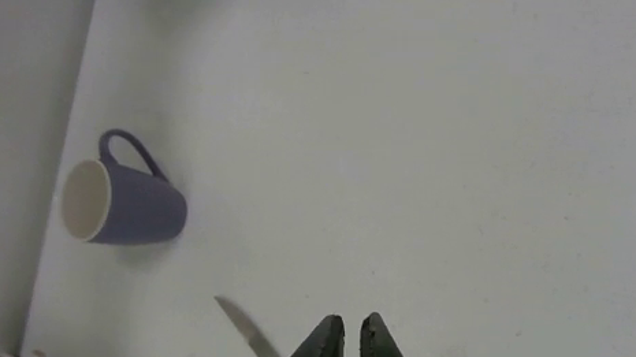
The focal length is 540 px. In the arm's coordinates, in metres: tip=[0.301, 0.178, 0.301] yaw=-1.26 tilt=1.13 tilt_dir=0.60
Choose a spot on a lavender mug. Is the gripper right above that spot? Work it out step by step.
Lavender mug: at (125, 204)
Where the gripper would land: (568, 336)
Offset right in the image ≈ -0.384 m
Offset up in the image ≈ 0.135 m
Image right, in the arm's axes = (cos(yaw), sin(yaw)) = (cos(-1.26), sin(-1.26)) = (0.306, -0.952)
Image up, in the arm's axes = (-sin(yaw), cos(yaw)) = (0.952, 0.306)
Move = offset right · image right + offset up · image up = -0.384 · (0.306, -0.952) + 0.135 · (0.952, 0.306) = (0.011, 0.407) m
Target = tip + move = (0.301, 0.178) + (0.011, 0.407) = (0.312, 0.585) m
Distance to move = √(0.011² + 0.407²) = 0.407 m
Lined up (within 0.02 m)? 0.407 ≥ 0.02, so no
